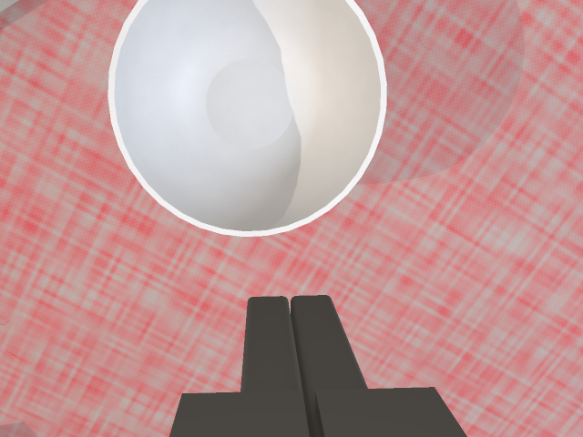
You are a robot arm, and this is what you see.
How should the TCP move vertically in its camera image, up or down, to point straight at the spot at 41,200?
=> up
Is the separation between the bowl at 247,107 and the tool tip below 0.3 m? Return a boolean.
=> true
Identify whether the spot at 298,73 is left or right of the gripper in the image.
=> right
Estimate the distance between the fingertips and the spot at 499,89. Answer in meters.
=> roughly 0.213 m
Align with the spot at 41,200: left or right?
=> left
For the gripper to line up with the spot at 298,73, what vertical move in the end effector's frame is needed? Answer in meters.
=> up by 0.097 m
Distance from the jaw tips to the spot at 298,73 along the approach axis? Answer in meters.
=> roughly 0.129 m
